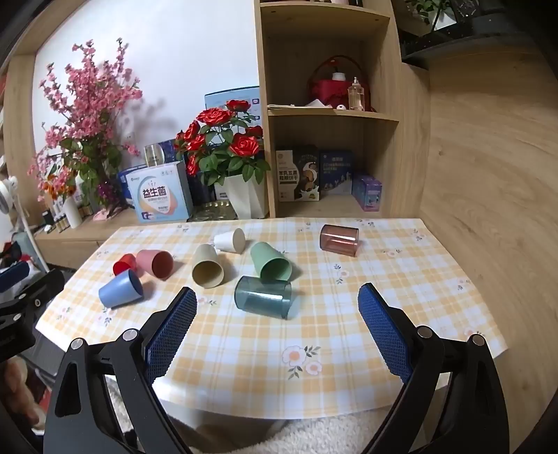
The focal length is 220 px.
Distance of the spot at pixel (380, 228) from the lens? I'd say 62.5 cm.
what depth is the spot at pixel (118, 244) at Somewhere near 63.9 cm.
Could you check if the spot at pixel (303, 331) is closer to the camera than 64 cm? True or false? True
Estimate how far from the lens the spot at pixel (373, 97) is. 65.2 cm, roughly.
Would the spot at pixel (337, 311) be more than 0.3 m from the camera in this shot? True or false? True
